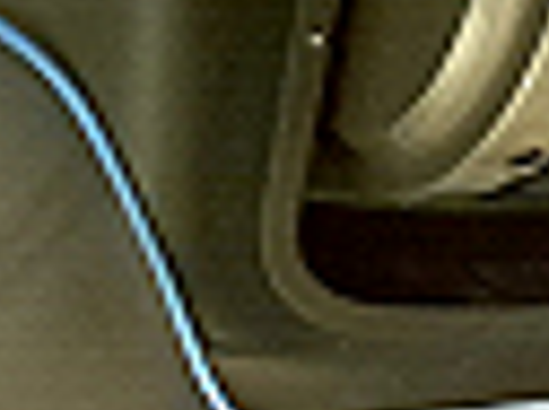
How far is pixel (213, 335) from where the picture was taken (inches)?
9.0
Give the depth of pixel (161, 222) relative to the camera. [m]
0.217
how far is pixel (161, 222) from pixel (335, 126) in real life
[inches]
2.2
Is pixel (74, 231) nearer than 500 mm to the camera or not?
yes
